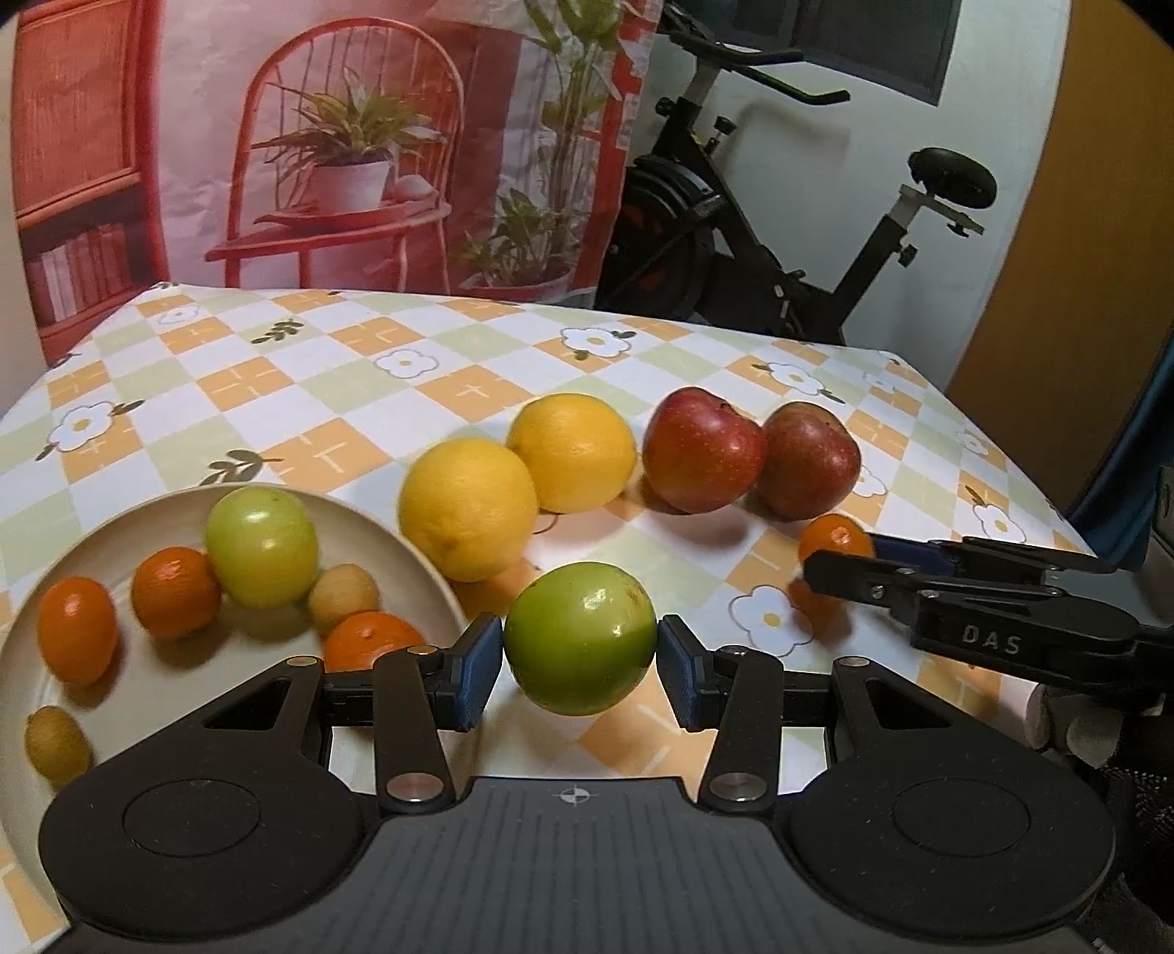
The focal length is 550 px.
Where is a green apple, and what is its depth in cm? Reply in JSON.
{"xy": [580, 630], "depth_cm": 13.5}
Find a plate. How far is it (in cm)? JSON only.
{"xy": [152, 684], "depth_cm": 14.9}
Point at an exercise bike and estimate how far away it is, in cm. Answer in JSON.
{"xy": [662, 266], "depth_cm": 130.1}
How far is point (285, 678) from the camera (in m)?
0.088
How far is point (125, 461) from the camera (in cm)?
23.1
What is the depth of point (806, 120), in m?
1.109
